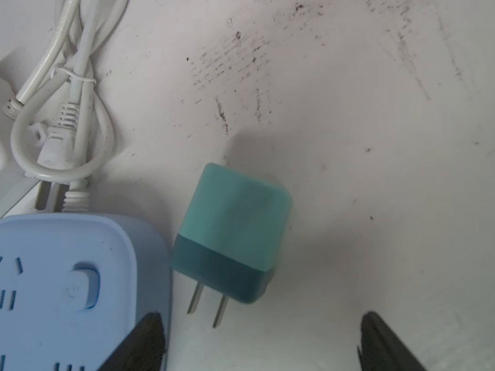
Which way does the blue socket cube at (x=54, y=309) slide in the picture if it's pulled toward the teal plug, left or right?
Right
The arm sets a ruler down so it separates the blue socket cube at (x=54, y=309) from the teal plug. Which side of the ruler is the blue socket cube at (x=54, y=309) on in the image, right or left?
Left
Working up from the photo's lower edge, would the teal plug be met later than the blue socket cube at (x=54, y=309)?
Yes
